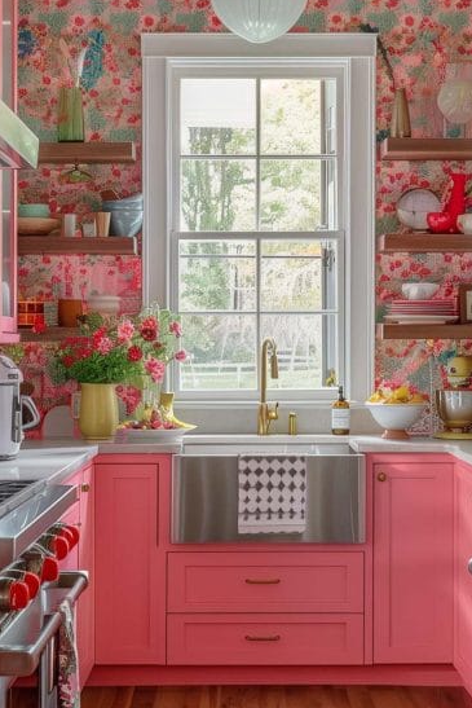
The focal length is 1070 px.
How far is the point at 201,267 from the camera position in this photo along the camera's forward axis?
14.8 feet

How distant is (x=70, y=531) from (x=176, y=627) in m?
1.34

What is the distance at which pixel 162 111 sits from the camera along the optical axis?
4.44 meters

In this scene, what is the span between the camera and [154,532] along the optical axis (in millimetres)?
3798

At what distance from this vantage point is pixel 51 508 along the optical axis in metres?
2.37

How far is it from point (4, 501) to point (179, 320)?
7.24 feet

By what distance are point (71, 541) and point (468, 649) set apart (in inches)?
63.7

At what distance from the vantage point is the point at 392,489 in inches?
149

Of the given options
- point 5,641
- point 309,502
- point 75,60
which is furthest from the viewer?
point 75,60

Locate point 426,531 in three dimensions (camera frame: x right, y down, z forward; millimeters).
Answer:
(677, 631, 3771)

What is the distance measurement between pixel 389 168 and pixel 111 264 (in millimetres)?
1227

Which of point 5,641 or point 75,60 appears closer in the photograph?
point 5,641

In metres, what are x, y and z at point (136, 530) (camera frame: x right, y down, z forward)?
(-0.35, 0.62, 3.80)

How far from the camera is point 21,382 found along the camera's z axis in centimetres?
396

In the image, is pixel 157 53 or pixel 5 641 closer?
pixel 5 641

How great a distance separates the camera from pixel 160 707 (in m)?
3.63

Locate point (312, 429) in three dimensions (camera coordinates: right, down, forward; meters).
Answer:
(0.32, 0.31, 4.41)

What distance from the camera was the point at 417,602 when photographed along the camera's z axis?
148 inches

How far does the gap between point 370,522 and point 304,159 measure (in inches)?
63.6

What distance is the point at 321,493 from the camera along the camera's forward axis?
3.76 m

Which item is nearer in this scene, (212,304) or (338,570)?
(338,570)

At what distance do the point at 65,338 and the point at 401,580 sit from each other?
1662 millimetres

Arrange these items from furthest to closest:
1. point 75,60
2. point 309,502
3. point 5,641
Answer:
1. point 75,60
2. point 309,502
3. point 5,641
